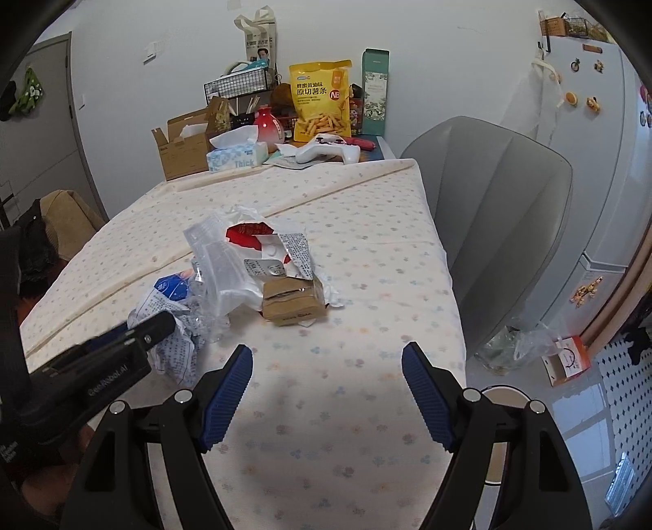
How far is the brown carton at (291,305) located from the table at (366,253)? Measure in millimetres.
~137 mm
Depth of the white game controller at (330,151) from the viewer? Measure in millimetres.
534 mm, roughly.
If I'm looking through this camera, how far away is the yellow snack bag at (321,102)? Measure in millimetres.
Close to 651 mm.
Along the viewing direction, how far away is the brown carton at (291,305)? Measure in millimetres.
About 197 mm.
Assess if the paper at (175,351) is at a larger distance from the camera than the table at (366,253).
no
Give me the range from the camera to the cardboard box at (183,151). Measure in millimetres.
That's 544 mm.
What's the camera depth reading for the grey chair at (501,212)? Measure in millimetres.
Roughly 439 mm.
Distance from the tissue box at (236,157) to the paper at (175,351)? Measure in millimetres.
About 511 mm, straight-line.
